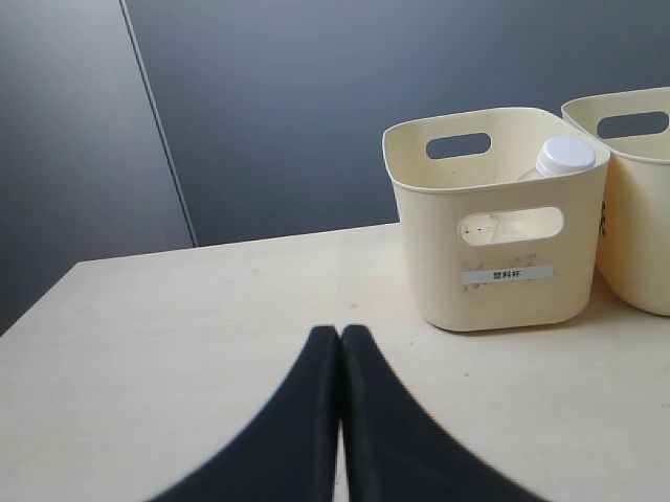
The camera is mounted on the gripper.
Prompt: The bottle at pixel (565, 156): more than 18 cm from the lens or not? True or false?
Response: True.

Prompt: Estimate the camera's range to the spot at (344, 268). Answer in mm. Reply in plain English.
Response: The spot at (344, 268) appears at a camera distance of 626 mm.

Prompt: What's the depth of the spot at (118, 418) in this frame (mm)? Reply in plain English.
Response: The spot at (118, 418) appears at a camera distance of 443 mm.

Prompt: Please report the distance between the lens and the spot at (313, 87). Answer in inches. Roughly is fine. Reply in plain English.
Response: In this image, the depth of the spot at (313, 87) is roughly 38 in.

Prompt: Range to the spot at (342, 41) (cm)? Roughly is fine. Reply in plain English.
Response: In this image, the depth of the spot at (342, 41) is roughly 94 cm.

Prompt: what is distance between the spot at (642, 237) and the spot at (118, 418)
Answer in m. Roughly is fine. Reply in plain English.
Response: The Euclidean distance from the spot at (642, 237) to the spot at (118, 418) measures 0.47 m.

